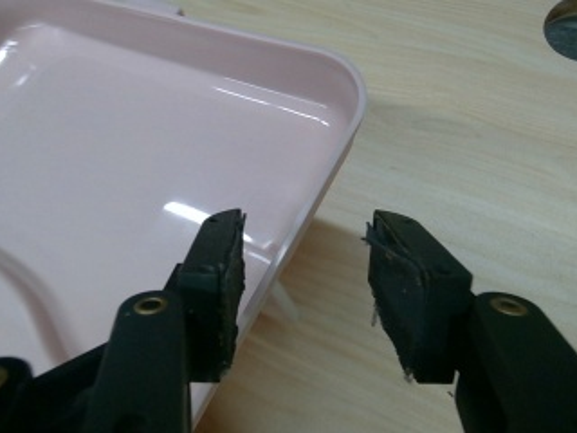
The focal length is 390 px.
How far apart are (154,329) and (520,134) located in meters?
0.222

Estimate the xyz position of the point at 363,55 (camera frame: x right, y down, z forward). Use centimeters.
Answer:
(4.9, -10.5, 25.7)

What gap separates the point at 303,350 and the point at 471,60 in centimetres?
19.6

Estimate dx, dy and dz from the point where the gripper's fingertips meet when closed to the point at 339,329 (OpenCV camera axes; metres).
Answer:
(0.022, 0.053, 0.095)

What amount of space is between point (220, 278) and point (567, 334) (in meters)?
0.183

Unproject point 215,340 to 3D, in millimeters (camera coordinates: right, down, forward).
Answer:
(-14, 24, 75)

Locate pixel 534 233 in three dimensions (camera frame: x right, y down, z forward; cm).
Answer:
(12.3, 0.9, 20.0)

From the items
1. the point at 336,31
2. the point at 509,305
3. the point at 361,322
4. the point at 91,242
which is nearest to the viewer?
the point at 509,305

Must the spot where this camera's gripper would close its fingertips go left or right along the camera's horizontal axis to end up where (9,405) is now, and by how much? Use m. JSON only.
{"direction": "left", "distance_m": 0.042}

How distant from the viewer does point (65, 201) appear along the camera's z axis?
19.2 cm

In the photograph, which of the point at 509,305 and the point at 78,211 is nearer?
the point at 509,305

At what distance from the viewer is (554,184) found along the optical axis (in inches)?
8.06

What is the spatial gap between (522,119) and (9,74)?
295mm

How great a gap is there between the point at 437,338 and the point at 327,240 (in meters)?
0.149

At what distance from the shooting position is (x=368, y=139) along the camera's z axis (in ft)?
0.778

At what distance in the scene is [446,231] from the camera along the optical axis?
21.0cm

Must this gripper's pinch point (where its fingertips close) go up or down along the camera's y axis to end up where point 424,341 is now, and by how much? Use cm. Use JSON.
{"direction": "down", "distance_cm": 1.7}

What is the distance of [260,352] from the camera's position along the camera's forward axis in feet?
0.699

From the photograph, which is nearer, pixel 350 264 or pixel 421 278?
pixel 421 278

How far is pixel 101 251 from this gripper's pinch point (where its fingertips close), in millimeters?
115

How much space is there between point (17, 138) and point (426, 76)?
240mm

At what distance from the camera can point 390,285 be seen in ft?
0.291

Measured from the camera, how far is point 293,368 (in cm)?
20.7

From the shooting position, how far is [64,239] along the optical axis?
185 mm

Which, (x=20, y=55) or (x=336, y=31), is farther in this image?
(x=336, y=31)

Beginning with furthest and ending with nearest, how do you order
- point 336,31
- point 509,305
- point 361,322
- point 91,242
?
point 336,31 > point 361,322 > point 91,242 > point 509,305

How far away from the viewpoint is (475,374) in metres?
0.067
